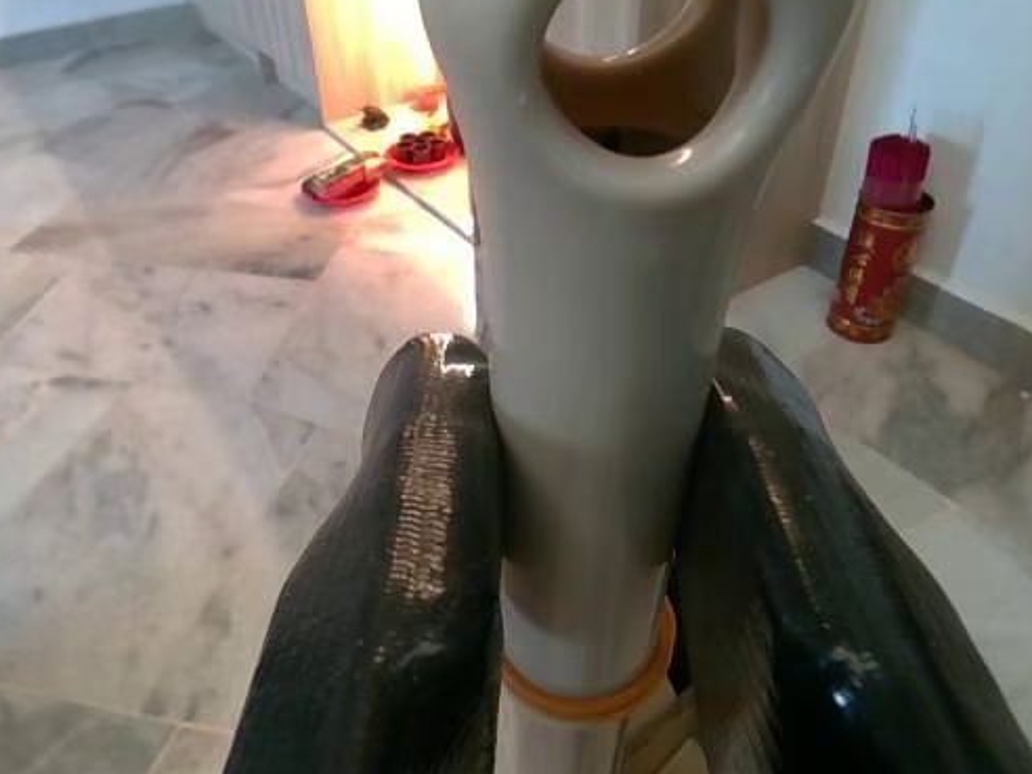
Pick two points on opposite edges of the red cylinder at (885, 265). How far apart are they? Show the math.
Physical size ≈ 9.1 cm
Edges: (845, 253), (909, 273)
Size in pixels = √((909 − 845)² + (273 − 253)²) = 67 px
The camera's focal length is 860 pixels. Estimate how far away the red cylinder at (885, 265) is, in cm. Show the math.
Distance from the camera = focal length × physical size / size in pixels = 860 × 9.1 / 67 = 116.8 cm
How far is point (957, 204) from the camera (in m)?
1.197
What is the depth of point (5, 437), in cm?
114.1
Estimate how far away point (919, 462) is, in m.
1.081
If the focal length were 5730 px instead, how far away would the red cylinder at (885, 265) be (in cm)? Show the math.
Distance from the camera = focal length × physical size / size in pixels = 5730 × 9.1 / 67 = 778.3 cm
